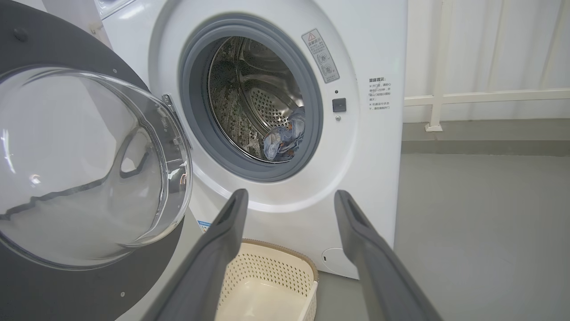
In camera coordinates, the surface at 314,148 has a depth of 41.0 cm.
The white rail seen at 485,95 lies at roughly 89.2 cm from the camera.
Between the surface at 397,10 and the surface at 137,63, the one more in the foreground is the surface at 397,10.
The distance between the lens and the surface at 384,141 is 33.3 cm.
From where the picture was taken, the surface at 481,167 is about 86.1 cm away.
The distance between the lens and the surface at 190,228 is 83.8 cm.
